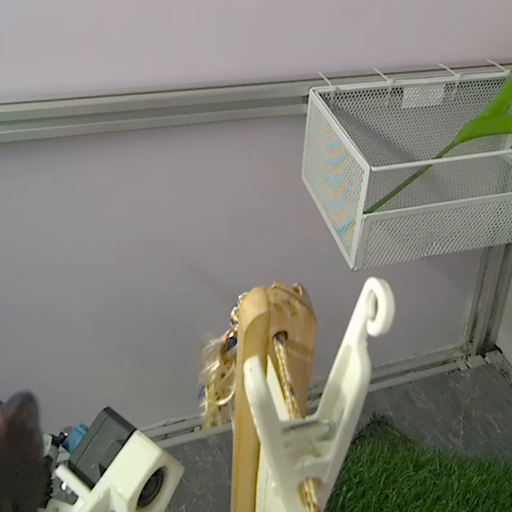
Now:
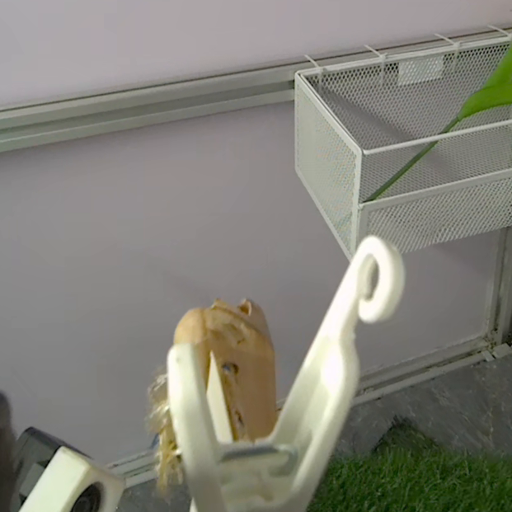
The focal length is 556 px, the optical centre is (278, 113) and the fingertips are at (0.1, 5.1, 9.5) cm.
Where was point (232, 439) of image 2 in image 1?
[287, 414]
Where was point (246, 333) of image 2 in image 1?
[298, 308]
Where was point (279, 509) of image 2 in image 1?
[326, 463]
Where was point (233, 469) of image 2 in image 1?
[291, 438]
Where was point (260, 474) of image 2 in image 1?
[309, 440]
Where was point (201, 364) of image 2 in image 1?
[264, 336]
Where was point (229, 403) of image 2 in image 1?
[281, 375]
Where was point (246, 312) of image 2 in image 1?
[297, 292]
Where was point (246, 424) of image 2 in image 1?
[294, 393]
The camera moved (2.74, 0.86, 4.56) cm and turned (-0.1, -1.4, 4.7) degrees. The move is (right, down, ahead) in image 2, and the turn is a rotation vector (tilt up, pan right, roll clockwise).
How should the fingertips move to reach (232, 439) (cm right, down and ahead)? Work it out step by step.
Match in image 1: (287, 414)
Lens distortion: small
Without the rotation = (287, 414) rotated by (0.1, 1.4, -4.7) degrees = (325, 411)
Disparity in x = 325 − 232 = 93 px
Pixels from centre = 325 − 278 = 47 px
Depth = (focal length × move right − pixels from centre × move ahead) / disparity = (556 × 2.74 − 47 × 4.56) / 93 = (1523.44 − 214.32) / 93 = 1309.12 / 93 = 14.1 cm
Right of the camera ≈ -1.2 cm
Down from the camera ≈ 7.7 cm
From the fingertips = (right, down, depth) − fingertips = (-1.2, 7.7, 14.1) − (0.1, 5.1, 9.5) = (-1.3, 2.6, 4.6) cm
Between the fingers? no
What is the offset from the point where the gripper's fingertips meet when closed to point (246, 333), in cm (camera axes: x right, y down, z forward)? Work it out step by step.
Match in image 1: (298, 308)
Lens distortion: small
Without the rotation = (298, 308) rotated by (0.1, 1.4, -4.7) degrees = (327, 304)
Disparity in x = 327 − 246 = 81 px
Pixels from centre = 327 − 278 = 49 px
Depth = (focal length × move right − pixels from centre × move ahead) / disparity = (556 × 2.74 − 49 × 4.56) / 81 = (1523.44 − 223.44) / 81 = 1300 / 81 = 16.0 cm
Right of the camera ≈ -0.9 cm
Down from the camera ≈ 5.9 cm
From the fingertips = (right, down, depth) − fingertips = (-0.9, 5.9, 16.0) − (0.1, 5.1, 9.5) = (-1.0, 0.8, 6.5) cm
Between the fingers? no
